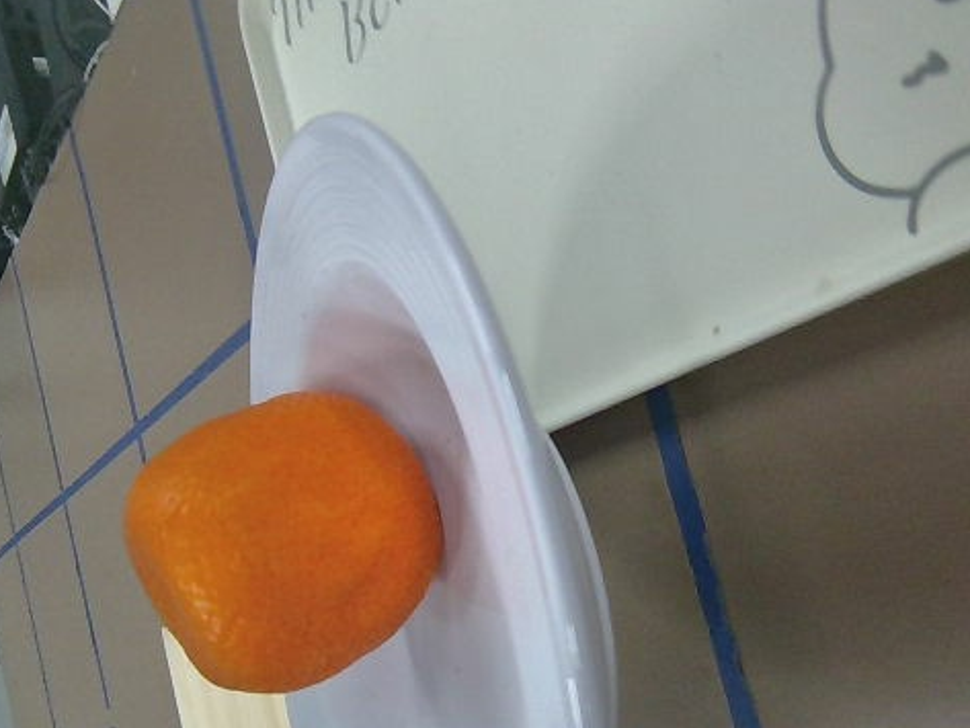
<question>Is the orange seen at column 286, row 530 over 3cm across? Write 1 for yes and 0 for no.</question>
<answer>1</answer>
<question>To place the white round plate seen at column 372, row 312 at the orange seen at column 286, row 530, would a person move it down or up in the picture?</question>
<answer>Down</answer>
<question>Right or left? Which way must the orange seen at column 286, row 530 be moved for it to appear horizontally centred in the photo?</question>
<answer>Right</answer>
